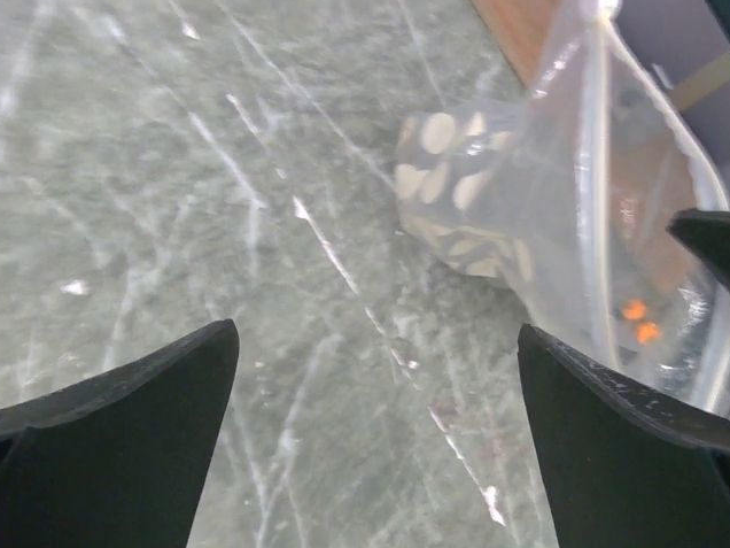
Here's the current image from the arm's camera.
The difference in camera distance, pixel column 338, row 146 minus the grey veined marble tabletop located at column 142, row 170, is 71 millimetres.
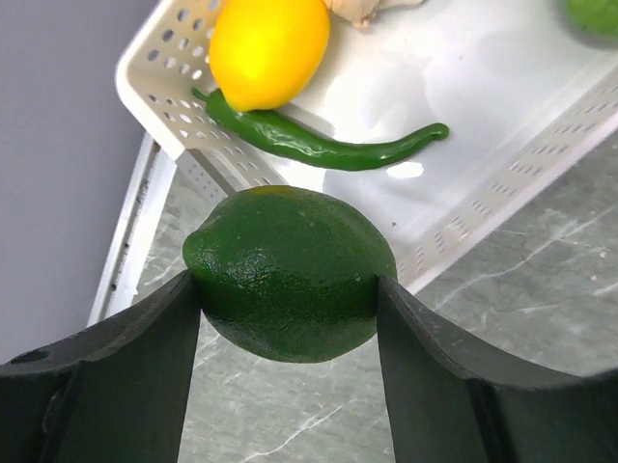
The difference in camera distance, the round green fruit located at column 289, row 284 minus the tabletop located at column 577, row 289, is -142 millimetres.
